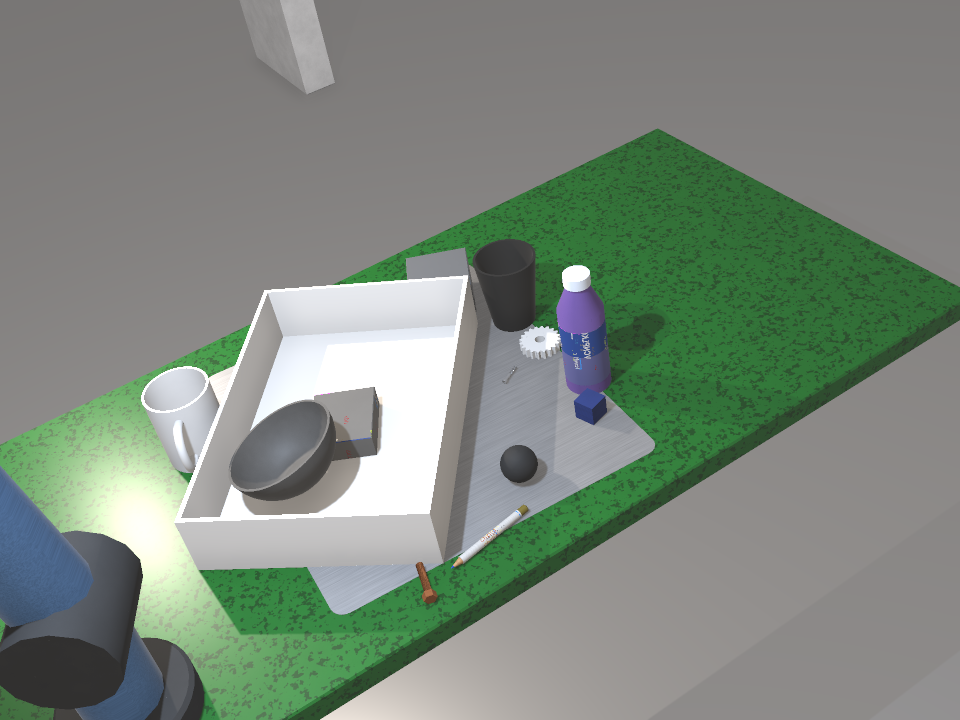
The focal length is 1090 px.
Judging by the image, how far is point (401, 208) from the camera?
3002 mm

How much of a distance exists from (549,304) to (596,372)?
0.185 metres

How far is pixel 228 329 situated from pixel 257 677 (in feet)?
5.797

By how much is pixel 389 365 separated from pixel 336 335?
4.06 inches

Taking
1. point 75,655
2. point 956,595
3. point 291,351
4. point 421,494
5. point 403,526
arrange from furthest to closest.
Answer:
point 956,595 > point 291,351 > point 421,494 > point 403,526 > point 75,655

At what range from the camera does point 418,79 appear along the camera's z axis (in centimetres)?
359.5

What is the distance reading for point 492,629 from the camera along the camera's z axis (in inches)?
74.93

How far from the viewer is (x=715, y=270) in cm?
138.2

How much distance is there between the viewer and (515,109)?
333.4 cm

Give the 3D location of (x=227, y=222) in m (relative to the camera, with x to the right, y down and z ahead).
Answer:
(-0.714, -0.389, 3.090)

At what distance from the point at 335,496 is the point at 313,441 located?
0.220 ft

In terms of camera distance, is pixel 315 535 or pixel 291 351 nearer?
pixel 315 535

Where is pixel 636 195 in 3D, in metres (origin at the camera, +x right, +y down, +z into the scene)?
(0.220, -0.232, 1.540)

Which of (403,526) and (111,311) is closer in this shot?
(403,526)

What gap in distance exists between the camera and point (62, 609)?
860 millimetres

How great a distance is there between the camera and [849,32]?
337.6cm

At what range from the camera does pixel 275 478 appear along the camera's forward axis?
1.191 m
